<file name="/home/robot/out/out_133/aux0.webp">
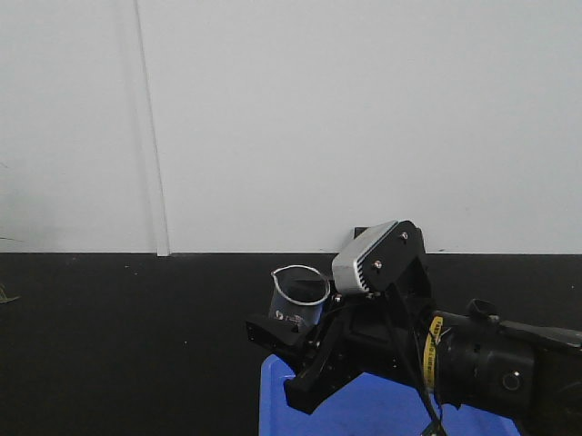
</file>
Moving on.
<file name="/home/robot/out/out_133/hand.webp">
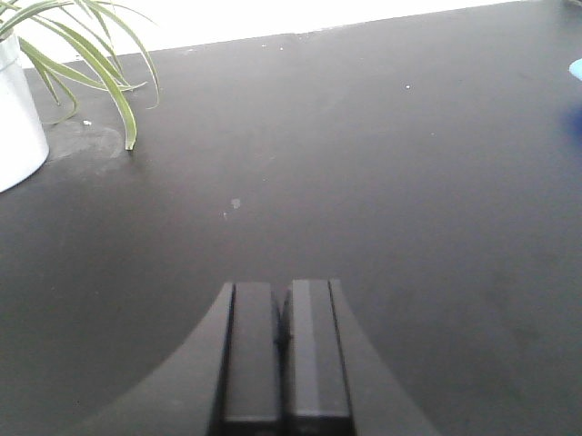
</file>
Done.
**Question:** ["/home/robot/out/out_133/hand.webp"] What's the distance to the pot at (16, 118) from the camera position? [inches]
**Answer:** 17.8 in

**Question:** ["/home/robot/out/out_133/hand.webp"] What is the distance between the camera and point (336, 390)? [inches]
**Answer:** 3.1 in

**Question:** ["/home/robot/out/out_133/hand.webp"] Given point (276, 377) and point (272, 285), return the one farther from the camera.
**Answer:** Point (272, 285)

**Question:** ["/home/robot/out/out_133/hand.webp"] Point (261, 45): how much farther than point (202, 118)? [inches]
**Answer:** 7.9 in

